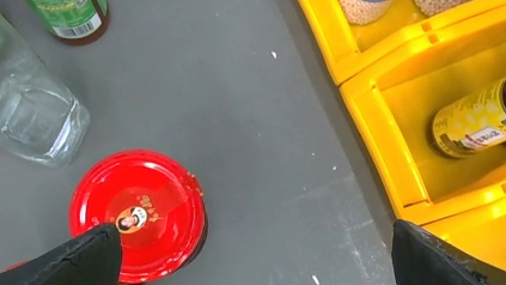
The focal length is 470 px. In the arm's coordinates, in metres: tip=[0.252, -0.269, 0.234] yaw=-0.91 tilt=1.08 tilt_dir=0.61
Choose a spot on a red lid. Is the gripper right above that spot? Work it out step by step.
Red lid: at (142, 190)
Spot straight below the gripper: (229, 256)
Offset right in the image ≈ -0.048 m
Offset up in the image ≈ 0.026 m
Image right, in the arm's axes = (cos(yaw), sin(yaw)) = (cos(-0.91), sin(-0.91)) = (0.614, -0.790)
Image up, in the arm's axes = (-sin(yaw), cos(yaw)) = (0.790, 0.614)
Move = offset right × image right + offset up × image up = -0.048 × (0.614, -0.790) + 0.026 × (0.790, 0.614) = (-0.009, 0.054) m
New position = tip + move = (0.252, -0.269) + (-0.009, 0.054) = (0.243, -0.215) m
Length of the move = √((-0.009)² + 0.054²) = 0.055 m
Lined up (within 0.02 m)? 0.055 ≥ 0.02, so no
